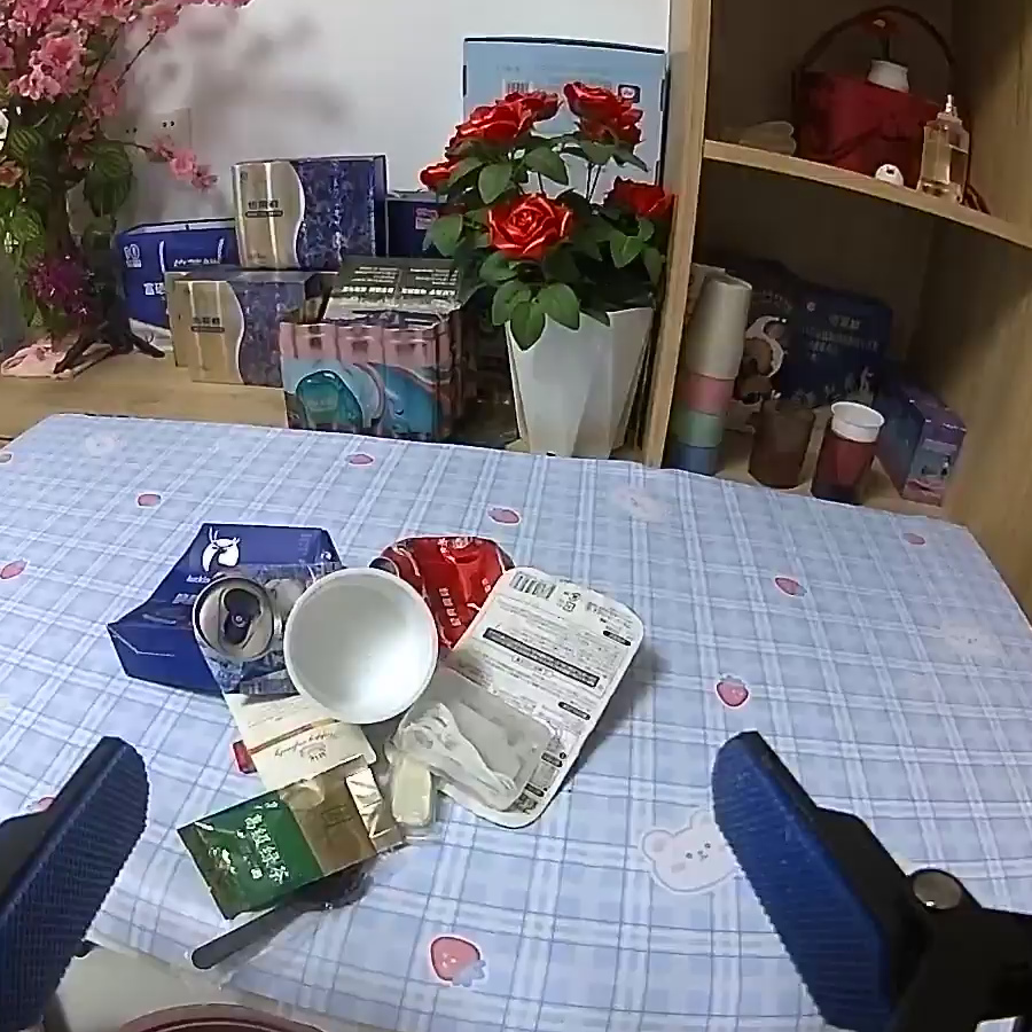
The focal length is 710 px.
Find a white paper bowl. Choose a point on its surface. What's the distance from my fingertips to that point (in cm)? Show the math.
Where the fingertips would meet: at (438, 742), depth ≈ 12.9 cm
White paper bowl: at (360, 648), depth ≈ 40.2 cm
Forward = object depth - fingertip depth = 40.2 - 12.9 = 27.3 cm
Right of the fingertips ≈ -4.2 cm
Down from the fingertips ≈ 2.1 cm
Distance = √(forward² + right² + down²) = √(27.3² + (-4.2)² + 2.1²) = 27.7 cm
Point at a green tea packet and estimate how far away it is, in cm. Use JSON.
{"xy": [249, 864], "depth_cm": 33.1}
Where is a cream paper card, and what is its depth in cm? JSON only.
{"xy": [301, 745], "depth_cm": 39.6}
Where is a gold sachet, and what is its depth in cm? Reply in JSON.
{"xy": [346, 812], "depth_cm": 35.8}
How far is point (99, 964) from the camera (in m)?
0.702
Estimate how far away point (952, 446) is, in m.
0.698
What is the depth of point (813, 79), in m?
0.640
